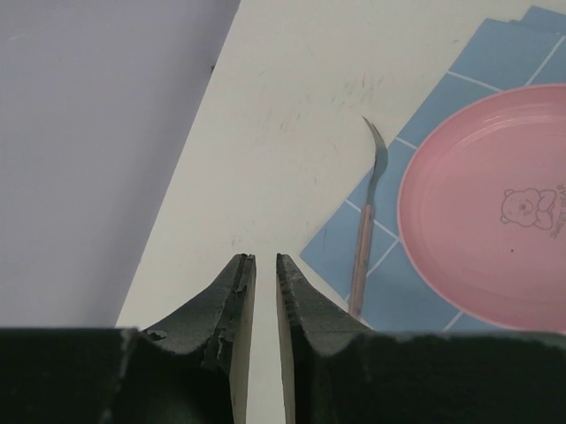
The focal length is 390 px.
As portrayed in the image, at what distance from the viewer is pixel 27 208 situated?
0.488 metres

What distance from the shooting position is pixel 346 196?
0.427 meters

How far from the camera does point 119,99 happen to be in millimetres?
555

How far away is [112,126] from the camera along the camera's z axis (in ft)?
1.824

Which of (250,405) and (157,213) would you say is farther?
(157,213)

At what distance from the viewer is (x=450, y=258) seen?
0.347 m

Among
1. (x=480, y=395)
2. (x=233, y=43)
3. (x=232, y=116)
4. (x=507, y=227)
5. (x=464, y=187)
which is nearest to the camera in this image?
(x=480, y=395)

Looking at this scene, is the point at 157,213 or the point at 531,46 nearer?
the point at 531,46

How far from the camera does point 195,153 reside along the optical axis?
23.16 inches

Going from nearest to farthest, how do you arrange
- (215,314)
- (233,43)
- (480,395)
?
(480,395) < (215,314) < (233,43)

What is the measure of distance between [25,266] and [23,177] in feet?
0.396

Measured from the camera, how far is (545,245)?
31.2cm

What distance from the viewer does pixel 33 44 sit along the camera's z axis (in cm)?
45.2

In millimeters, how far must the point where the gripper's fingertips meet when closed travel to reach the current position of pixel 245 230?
344

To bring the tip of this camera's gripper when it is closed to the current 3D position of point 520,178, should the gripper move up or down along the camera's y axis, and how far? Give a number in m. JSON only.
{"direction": "up", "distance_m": 0.048}

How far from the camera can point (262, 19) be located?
59.2cm

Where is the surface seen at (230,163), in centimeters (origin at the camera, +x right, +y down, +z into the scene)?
(-7.5, -6.8, 54.0)

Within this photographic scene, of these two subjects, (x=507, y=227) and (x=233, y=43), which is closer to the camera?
(x=507, y=227)

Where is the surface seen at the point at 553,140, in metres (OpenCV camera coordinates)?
(0.228, -0.061, 0.330)

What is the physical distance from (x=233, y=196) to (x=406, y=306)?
0.266m

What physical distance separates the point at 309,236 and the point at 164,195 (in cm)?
27.4

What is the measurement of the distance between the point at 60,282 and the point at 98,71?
307 mm

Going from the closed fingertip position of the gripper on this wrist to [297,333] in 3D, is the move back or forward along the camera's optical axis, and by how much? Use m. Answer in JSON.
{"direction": "back", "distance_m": 0.075}

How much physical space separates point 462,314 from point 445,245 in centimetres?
6.1

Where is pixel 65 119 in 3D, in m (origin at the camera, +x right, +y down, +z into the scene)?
(-0.291, -0.124, 0.501)

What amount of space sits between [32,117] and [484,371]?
564 mm

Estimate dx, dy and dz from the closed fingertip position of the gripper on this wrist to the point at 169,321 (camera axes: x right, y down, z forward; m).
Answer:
(-0.017, 0.004, -0.068)
